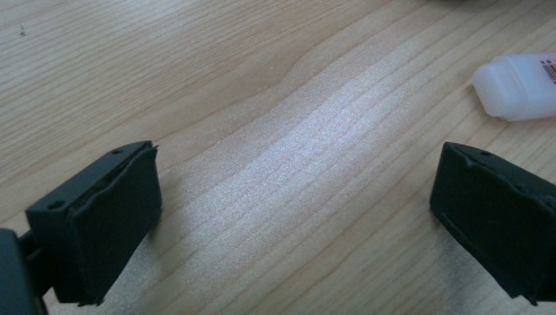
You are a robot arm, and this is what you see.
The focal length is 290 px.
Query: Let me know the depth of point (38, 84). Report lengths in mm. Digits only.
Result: 114
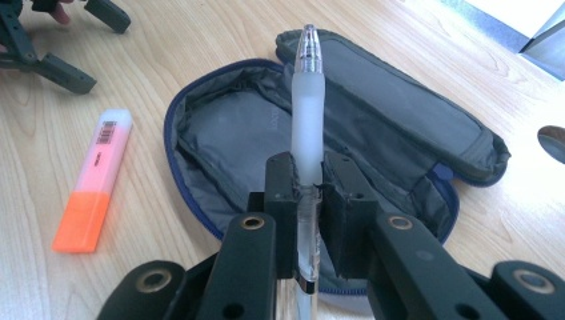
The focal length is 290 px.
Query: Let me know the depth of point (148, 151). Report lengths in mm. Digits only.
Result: 242
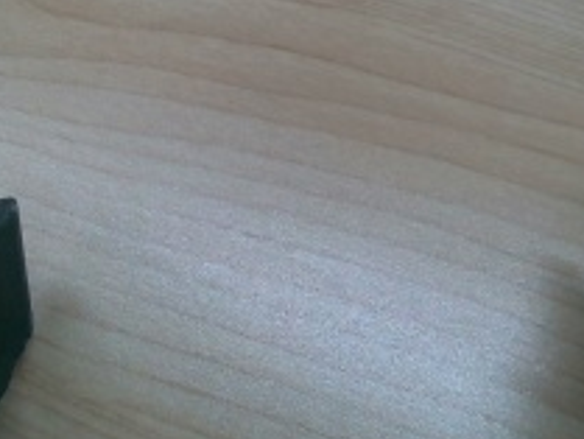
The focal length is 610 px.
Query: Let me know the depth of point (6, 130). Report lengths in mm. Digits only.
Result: 112
